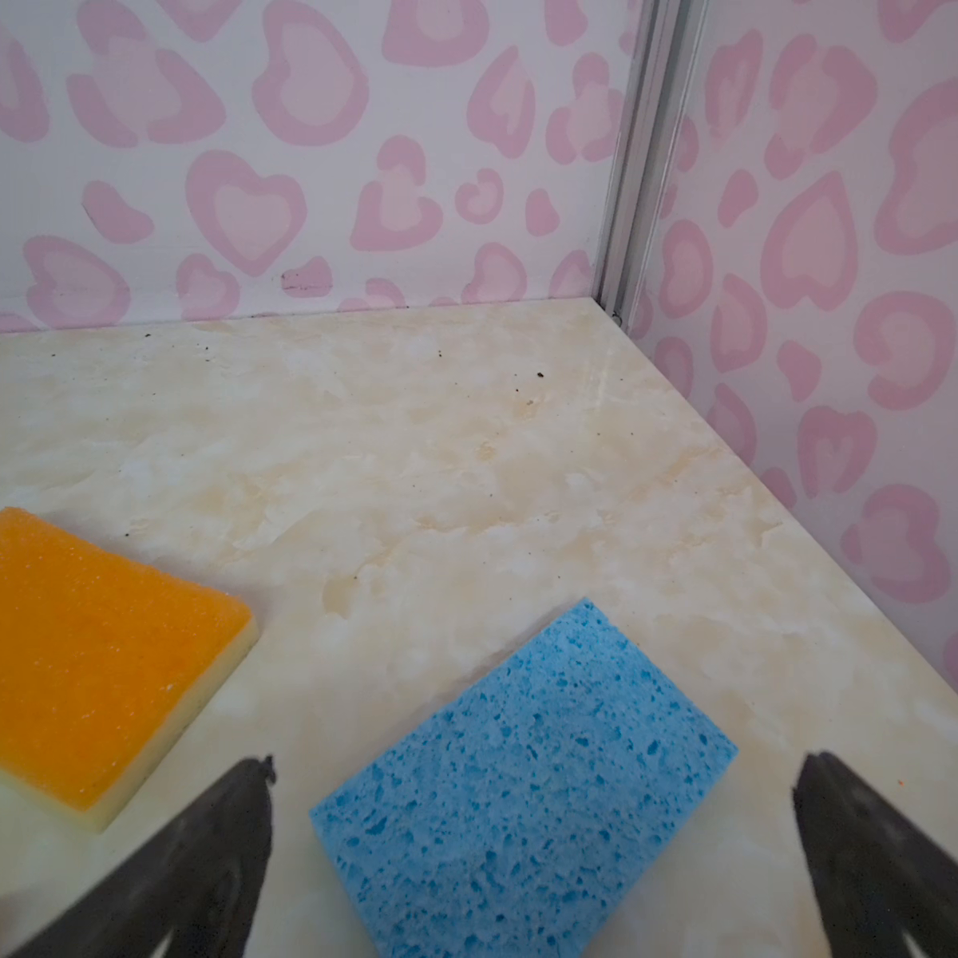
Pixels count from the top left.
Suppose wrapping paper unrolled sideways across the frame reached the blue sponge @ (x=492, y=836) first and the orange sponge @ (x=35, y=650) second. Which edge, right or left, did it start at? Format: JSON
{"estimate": "right"}
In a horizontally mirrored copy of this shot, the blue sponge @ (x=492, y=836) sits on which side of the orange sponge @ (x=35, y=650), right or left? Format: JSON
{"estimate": "left"}
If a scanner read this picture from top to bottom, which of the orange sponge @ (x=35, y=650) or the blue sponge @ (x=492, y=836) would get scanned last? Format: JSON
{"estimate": "the blue sponge"}
